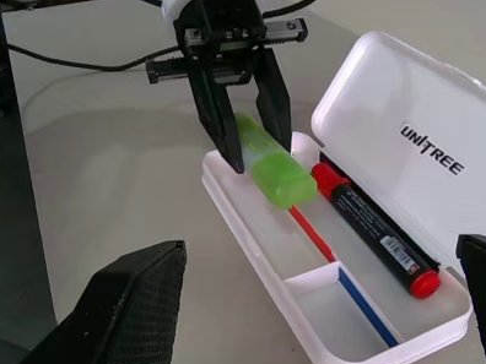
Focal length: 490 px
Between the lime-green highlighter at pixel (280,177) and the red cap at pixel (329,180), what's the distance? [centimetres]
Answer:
6.7 centimetres
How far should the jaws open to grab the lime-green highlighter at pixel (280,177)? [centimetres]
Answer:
2.7 centimetres
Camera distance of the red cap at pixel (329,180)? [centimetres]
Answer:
34.3 centimetres
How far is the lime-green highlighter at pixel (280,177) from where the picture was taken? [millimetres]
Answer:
285 millimetres
